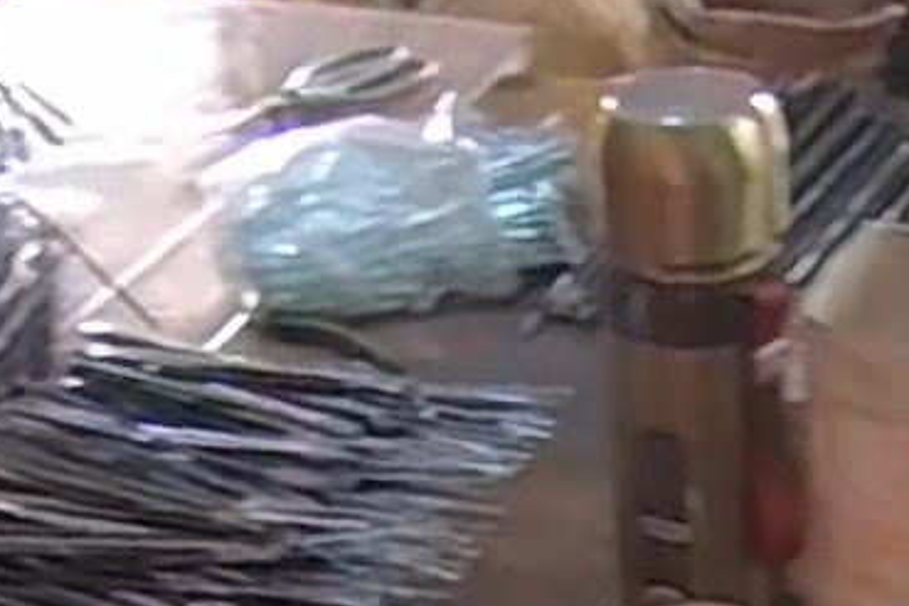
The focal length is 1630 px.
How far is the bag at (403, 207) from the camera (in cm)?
93.0
